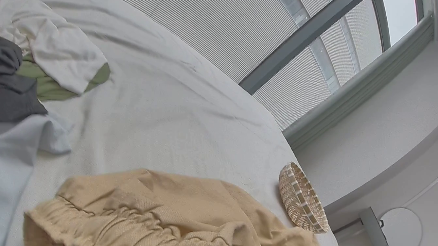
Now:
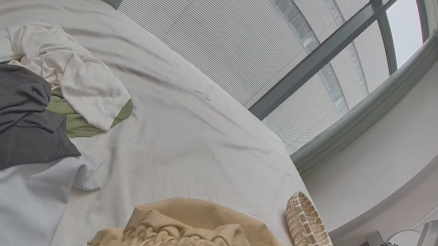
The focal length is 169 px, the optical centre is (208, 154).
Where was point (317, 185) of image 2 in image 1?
[309, 161]
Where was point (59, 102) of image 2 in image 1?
[31, 67]
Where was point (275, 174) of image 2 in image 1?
[266, 146]
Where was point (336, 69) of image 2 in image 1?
[327, 45]
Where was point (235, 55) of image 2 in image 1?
[222, 28]
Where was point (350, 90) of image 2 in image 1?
[341, 66]
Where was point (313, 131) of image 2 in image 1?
[304, 107]
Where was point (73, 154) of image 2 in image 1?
[39, 112]
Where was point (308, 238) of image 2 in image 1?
[303, 209]
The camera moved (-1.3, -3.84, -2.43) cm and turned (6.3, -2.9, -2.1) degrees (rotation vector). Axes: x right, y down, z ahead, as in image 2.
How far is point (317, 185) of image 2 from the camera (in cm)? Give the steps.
In image 1: (309, 161)
Lens distortion: too large to triangulate
Depth ≈ 174.1 cm
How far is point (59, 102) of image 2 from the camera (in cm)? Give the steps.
In image 1: (31, 67)
Lens distortion: too large to triangulate
Depth ≈ 20.9 cm
